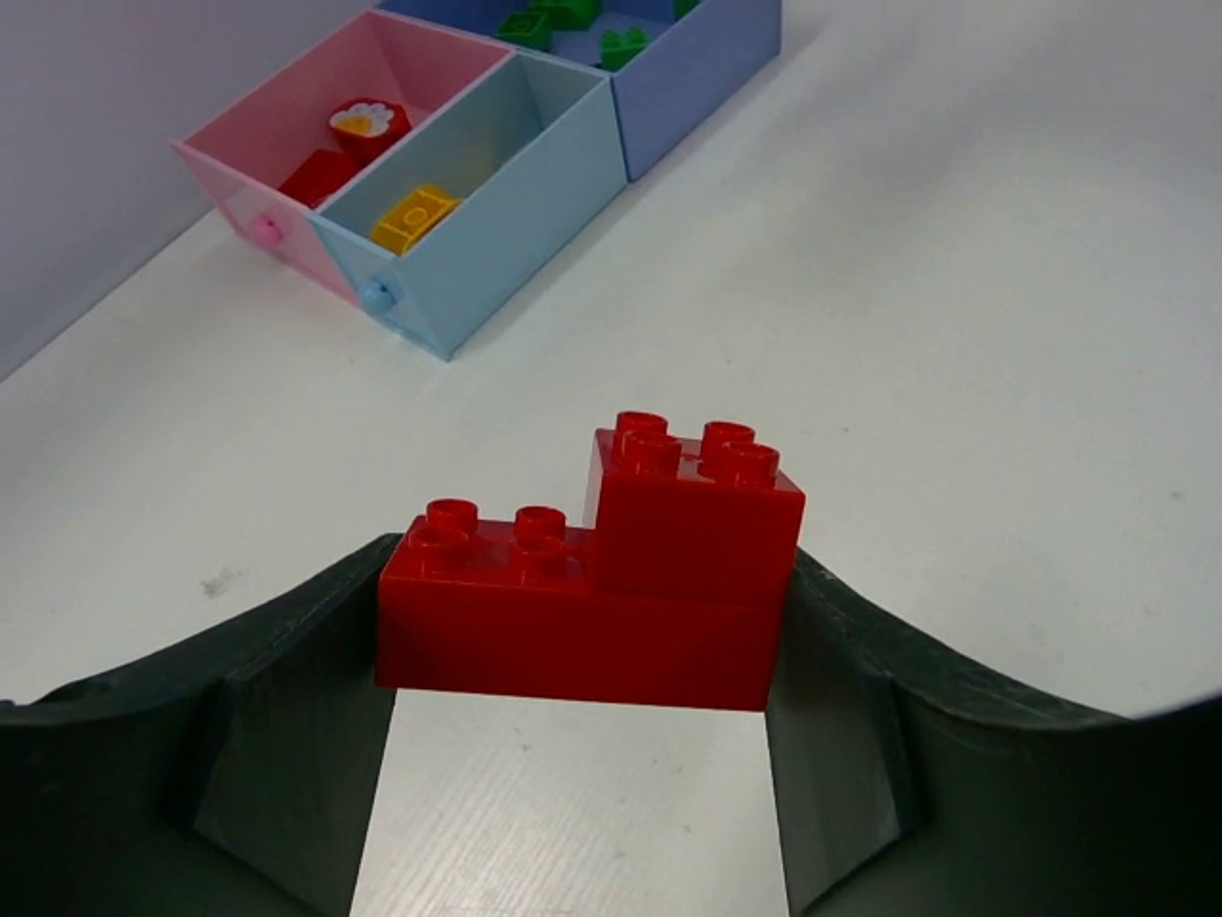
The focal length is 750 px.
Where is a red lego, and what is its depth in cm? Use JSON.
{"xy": [489, 606], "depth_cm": 11.3}
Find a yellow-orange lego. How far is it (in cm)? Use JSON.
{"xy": [426, 205], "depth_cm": 42.1}
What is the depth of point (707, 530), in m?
0.111
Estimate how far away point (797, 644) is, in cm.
11.0
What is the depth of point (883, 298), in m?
0.376
